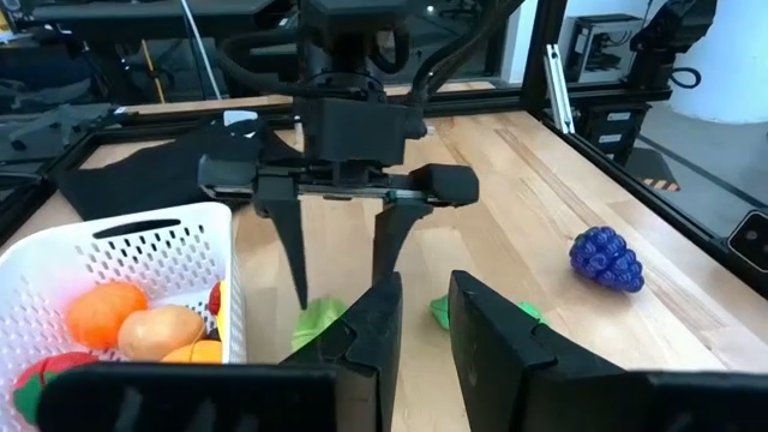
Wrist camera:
Query: whats the distance gripper tips -> the orange ball located at column 100, row 310
A) 0.53 m
B) 0.98 m
C) 1.82 m
D) 0.29 m
Result: D) 0.29 m
